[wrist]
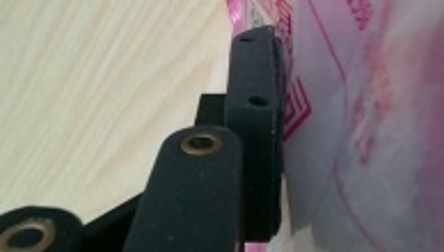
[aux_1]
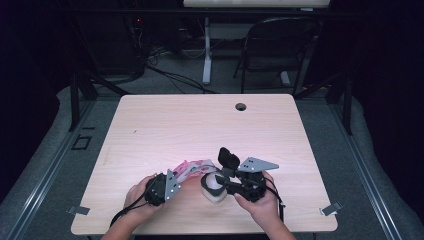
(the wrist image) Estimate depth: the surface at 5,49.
Maybe 0.294 m.
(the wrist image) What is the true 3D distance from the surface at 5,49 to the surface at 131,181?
About 0.142 m.
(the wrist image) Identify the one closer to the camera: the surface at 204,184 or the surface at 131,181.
It looks like the surface at 204,184 is nearer.
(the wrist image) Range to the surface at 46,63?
That's 0.264 m.
